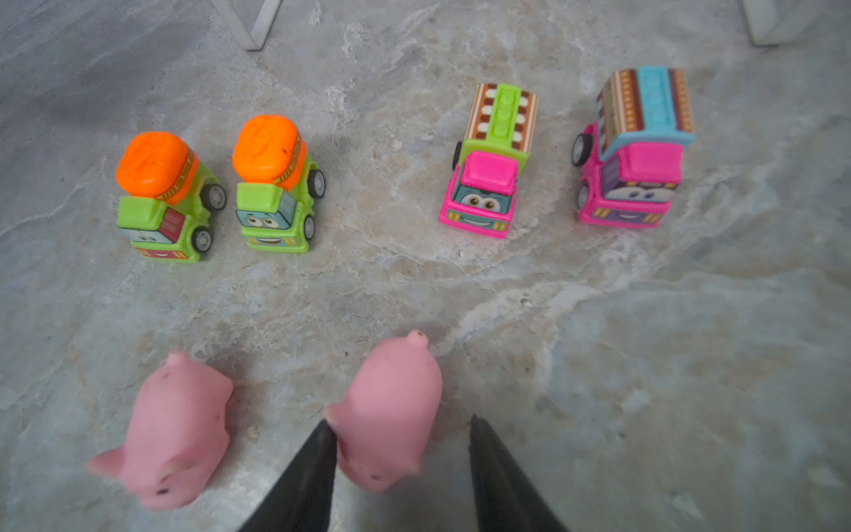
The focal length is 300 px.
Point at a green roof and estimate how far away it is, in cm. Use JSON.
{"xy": [140, 211], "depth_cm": 12.7}
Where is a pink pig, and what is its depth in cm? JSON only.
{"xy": [166, 459], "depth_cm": 9.8}
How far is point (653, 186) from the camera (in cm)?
10.7
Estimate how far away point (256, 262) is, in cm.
14.6
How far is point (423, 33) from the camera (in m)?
0.182
